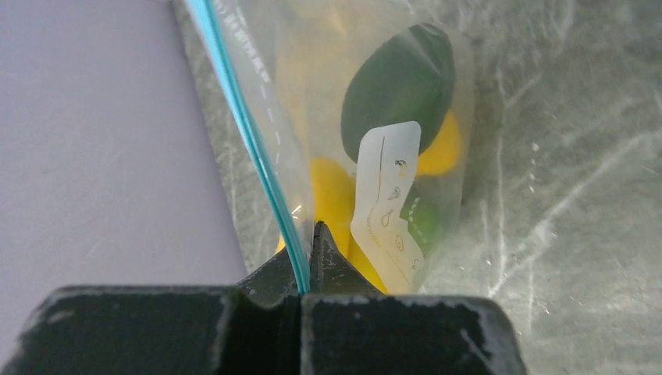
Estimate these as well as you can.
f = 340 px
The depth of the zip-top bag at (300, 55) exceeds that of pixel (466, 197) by 86 mm.
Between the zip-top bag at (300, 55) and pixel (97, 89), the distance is 289 mm.
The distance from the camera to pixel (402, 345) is 31 mm.
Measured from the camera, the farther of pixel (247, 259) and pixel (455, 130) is pixel (247, 259).
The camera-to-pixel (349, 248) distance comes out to 165 mm.
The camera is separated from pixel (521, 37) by 229 mm.
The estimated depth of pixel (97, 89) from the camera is 441 mm.
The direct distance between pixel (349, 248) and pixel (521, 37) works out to 191 mm.
